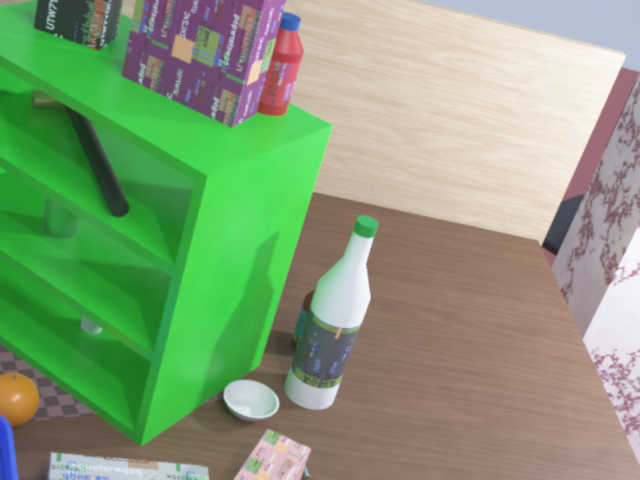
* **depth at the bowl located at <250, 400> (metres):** 1.49
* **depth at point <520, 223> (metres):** 2.17
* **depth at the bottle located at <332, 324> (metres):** 1.45
